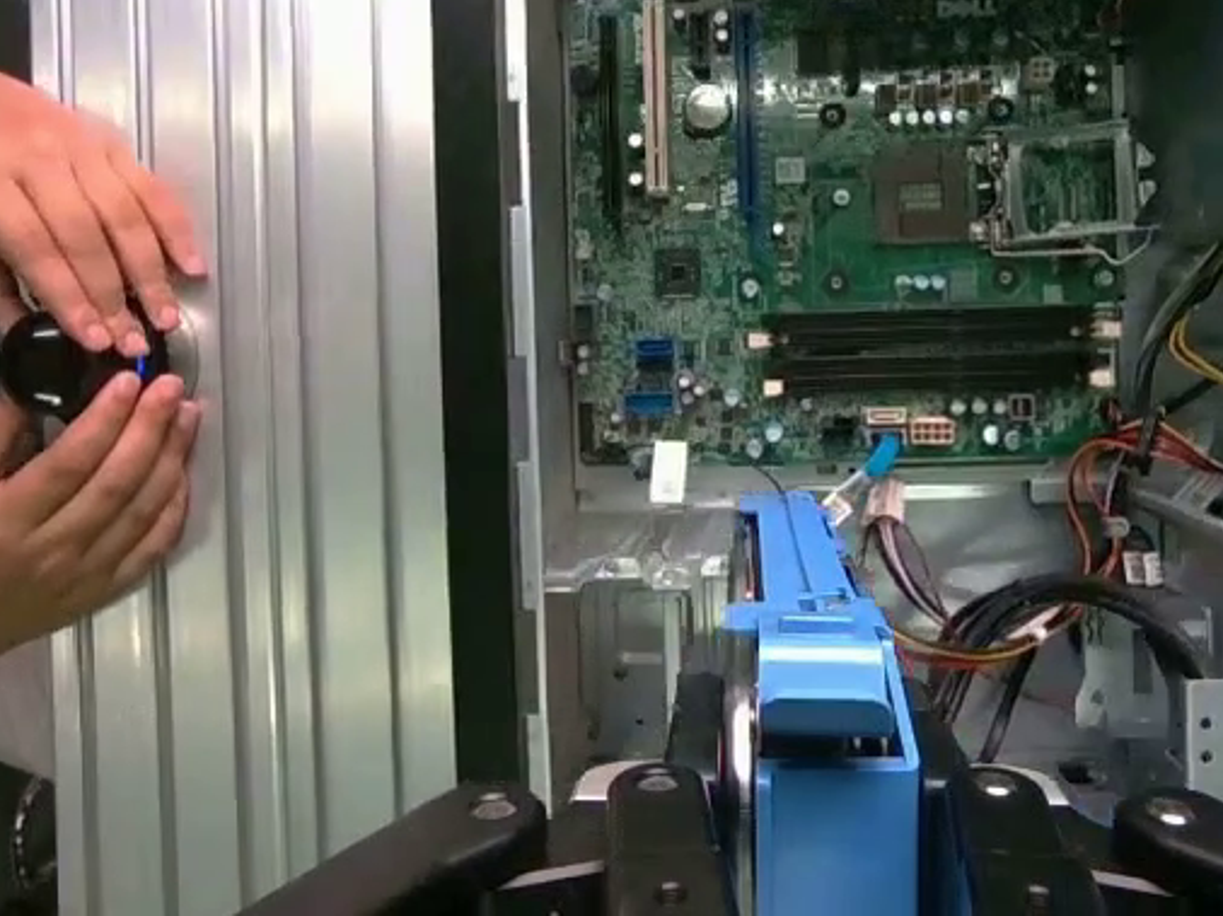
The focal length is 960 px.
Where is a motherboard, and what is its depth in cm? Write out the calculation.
Pixel: (854, 192)
Endpoints: (571, 195), (1139, 195)
Apparent size = 1139 - 571 = 568 px
Physical size ≈ 24.9 cm
Depth = focal length × physical size / apparent size = 960 × 24.9 / 568 = 42.1 cm
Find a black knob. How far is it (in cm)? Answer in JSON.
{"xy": [54, 378], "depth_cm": 42.1}
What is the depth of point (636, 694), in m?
0.45
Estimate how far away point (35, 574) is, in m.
0.42
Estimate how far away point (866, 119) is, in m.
0.43
